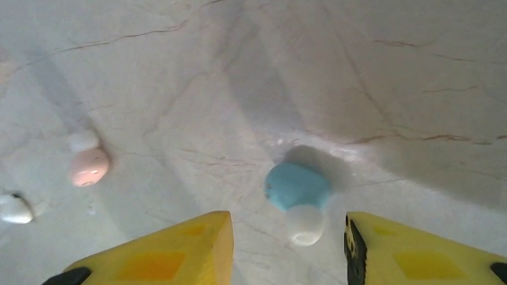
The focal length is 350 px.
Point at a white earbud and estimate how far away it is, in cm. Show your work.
Position in the image: (13, 208)
Edge pixels: (17, 193), (17, 223)
Apparent size = 223 - 193 = 30 px
Real size ≈ 1.9 cm
Distance = focal length × real size / apparent size = 350 × 1.9 / 30 = 22.2 cm
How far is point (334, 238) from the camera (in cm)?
12.5
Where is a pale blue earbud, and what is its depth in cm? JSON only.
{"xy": [298, 187], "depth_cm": 11.6}
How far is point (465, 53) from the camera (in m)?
0.088
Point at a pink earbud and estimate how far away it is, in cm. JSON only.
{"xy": [88, 166], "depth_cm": 15.9}
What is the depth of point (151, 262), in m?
0.070
